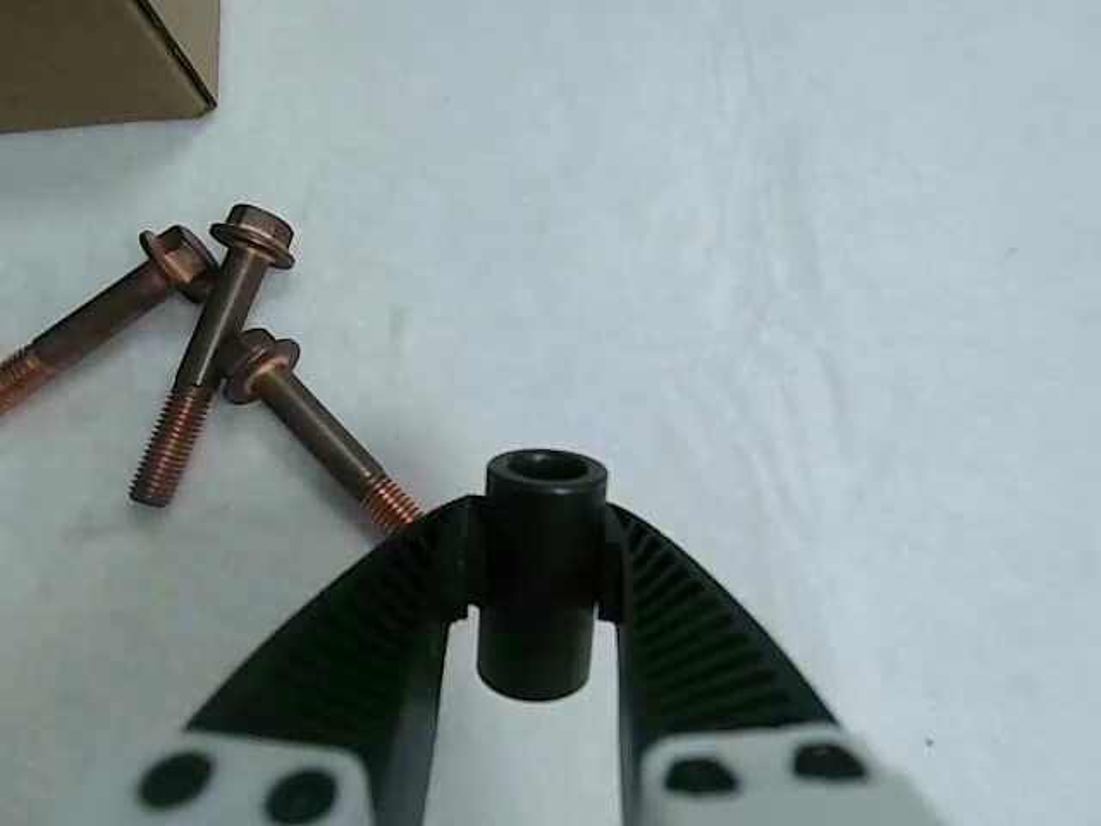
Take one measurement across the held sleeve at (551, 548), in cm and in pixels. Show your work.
Actual size ~ 4.3 cm
Opposite edges: (542, 700), (558, 451)
Size in pixels = sqrt((558 - 542)**2 + (700 - 451)**2) = 250 px
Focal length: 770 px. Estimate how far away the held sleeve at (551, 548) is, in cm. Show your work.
Distance from the camera = focal length * actual size / size in pixels = 770 * 4.3 / 250 = 13.2 cm
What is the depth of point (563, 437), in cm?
19.0
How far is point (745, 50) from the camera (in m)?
0.217
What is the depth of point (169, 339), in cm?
19.7
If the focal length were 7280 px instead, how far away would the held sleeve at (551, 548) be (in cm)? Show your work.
Distance from the camera = focal length * actual size / size in pixels = 7280 * 4.3 / 250 = 125.2 cm
